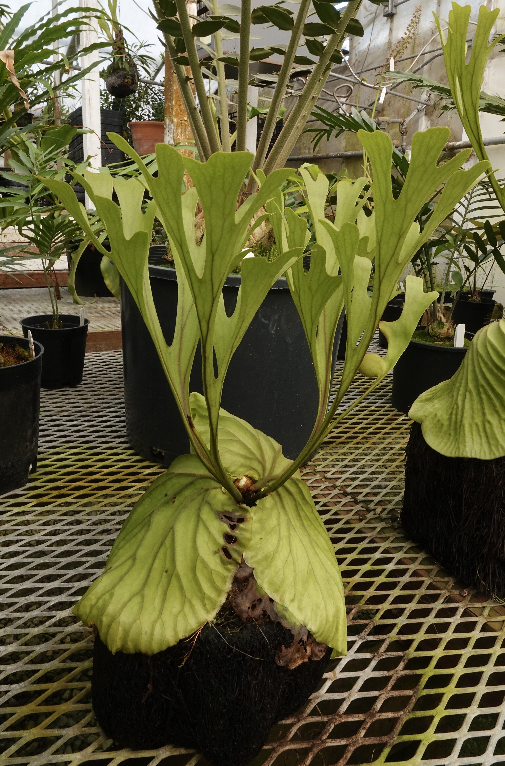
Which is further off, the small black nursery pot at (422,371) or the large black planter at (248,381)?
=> The small black nursery pot
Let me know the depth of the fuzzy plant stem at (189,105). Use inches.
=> 54 in
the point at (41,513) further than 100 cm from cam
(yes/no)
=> Yes
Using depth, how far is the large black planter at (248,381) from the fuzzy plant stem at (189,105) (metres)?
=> 0.52 m
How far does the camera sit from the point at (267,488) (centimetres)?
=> 89 cm
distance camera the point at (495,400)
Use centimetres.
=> 113 cm
